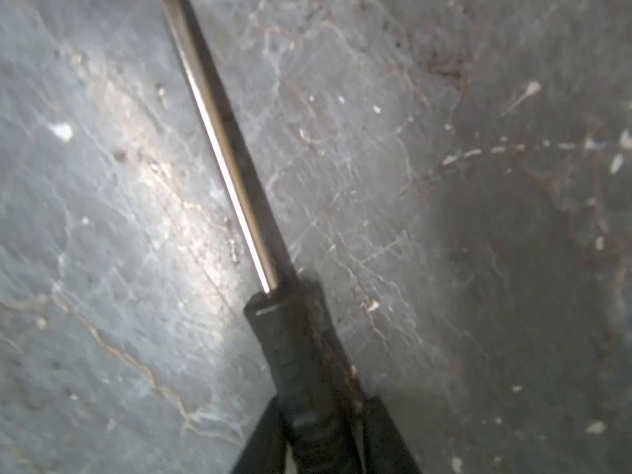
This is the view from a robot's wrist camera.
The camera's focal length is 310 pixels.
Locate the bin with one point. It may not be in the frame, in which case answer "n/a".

n/a

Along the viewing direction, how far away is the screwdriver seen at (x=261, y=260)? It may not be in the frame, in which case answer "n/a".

Approx. 3.2 in

